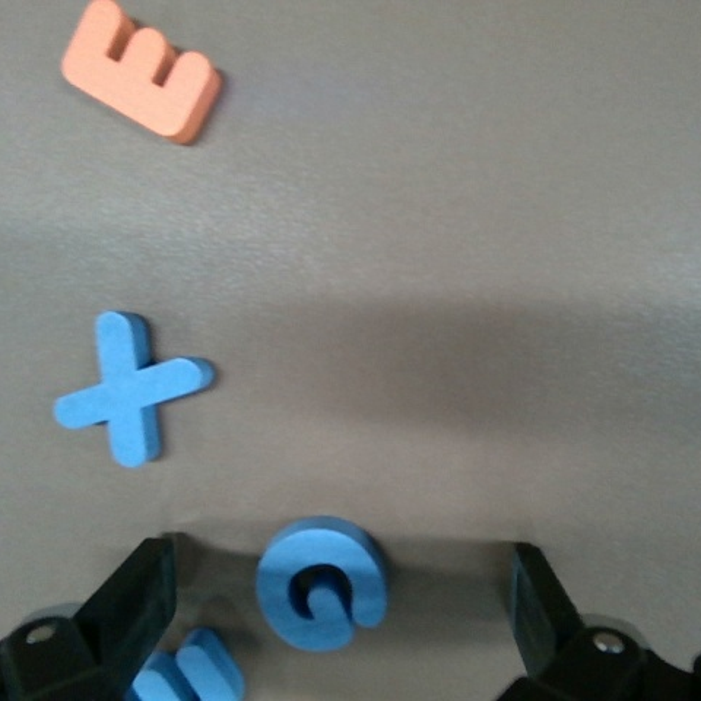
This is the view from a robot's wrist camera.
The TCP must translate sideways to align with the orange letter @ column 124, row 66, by 4.7cm left.
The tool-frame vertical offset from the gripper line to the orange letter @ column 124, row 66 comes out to 13.1cm up.
